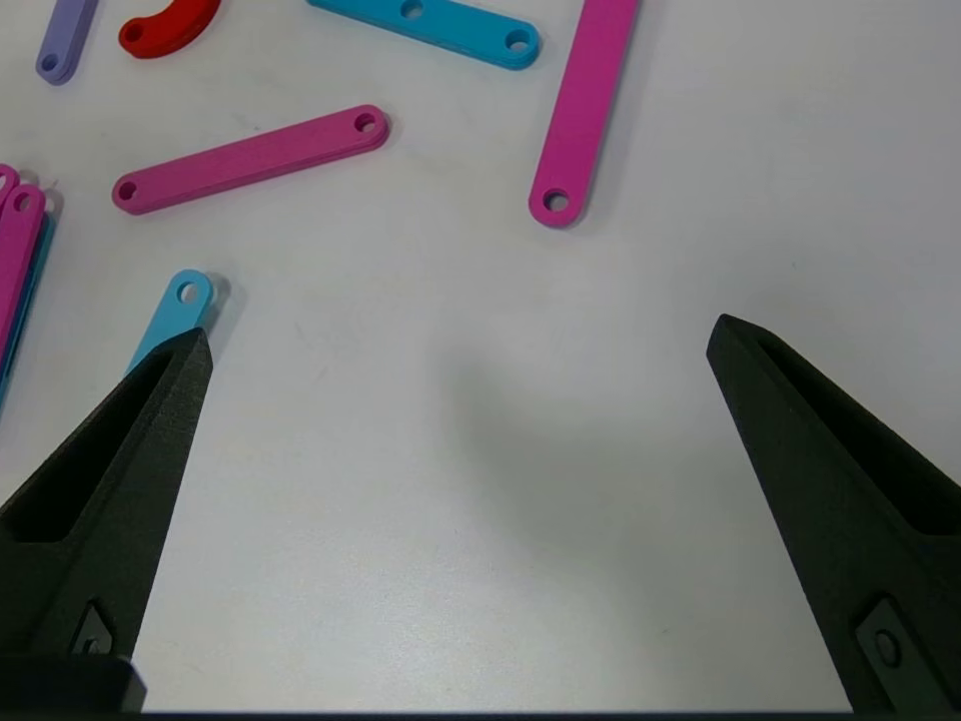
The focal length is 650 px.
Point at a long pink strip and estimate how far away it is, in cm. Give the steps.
Location: (581, 111)
Edges: (556, 103), (609, 117)
Span in the image = √((609 - 556)² + (117 - 103)²) = 55 px
Actual span ≈ 2.1 cm
Depth = focal length · actual span / span in the image = 650 · 2.1 / 55 = 24.8 cm
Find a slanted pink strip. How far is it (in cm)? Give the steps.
Location: (252, 158)
Edges: (112, 199), (390, 121)
Span in the image = √((390 - 112)² + (199 - 121)²) = 289 px
Actual span ≈ 13.0 cm
Depth = focal length · actual span / span in the image = 650 · 13.0 / 289 = 29.2 cm
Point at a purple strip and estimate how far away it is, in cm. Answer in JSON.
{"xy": [63, 35], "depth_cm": 32.2}
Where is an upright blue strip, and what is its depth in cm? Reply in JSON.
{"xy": [175, 310], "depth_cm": 26.5}
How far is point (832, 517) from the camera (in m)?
0.09
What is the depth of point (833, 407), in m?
0.10
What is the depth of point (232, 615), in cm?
24.3
